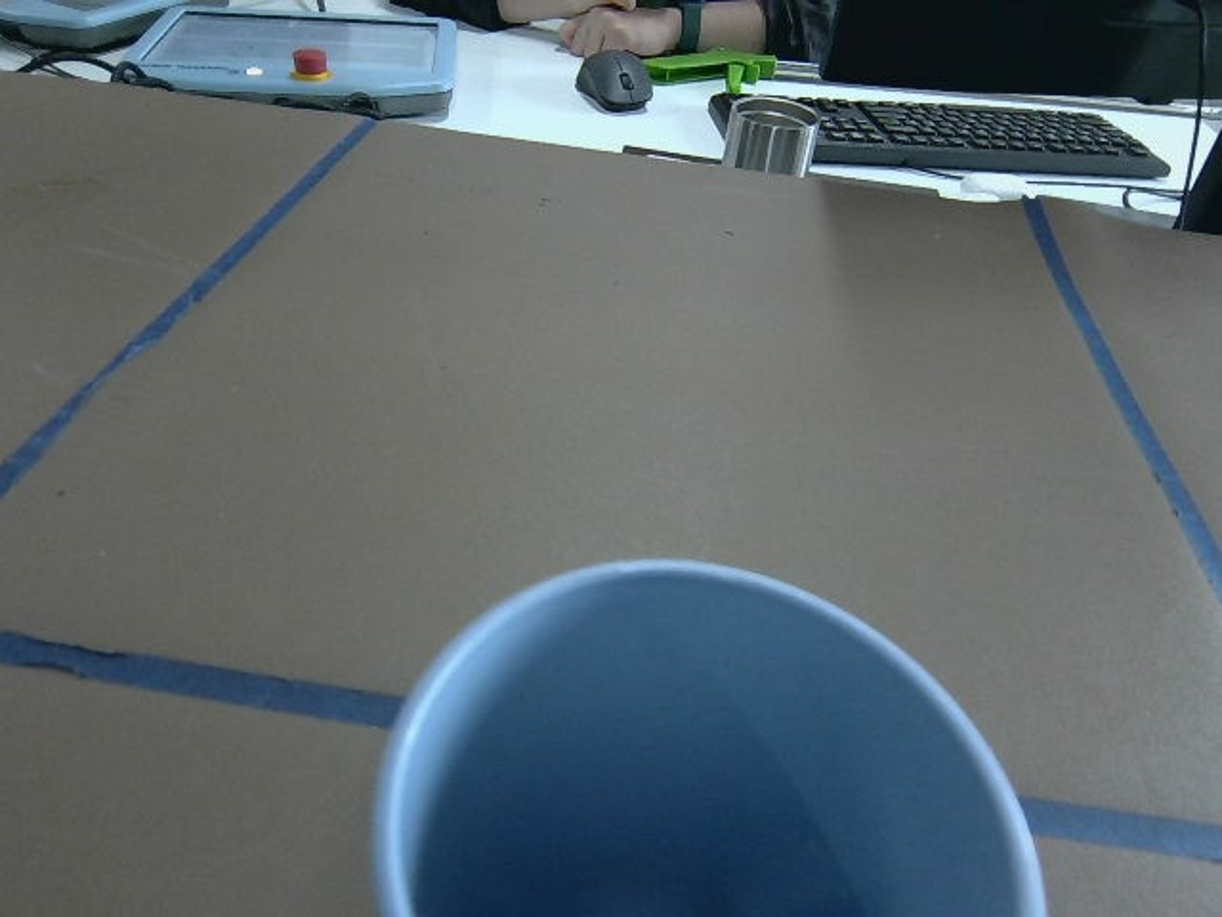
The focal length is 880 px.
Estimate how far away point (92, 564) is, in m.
0.260
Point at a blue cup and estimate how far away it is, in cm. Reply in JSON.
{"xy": [655, 736], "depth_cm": 15.5}
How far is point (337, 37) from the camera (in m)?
0.892
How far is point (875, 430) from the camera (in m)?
0.346
